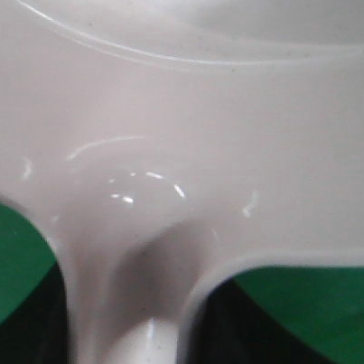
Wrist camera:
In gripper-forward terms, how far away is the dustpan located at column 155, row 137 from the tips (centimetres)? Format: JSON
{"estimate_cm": 1.3}

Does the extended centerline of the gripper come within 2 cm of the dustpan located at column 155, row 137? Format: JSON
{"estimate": false}

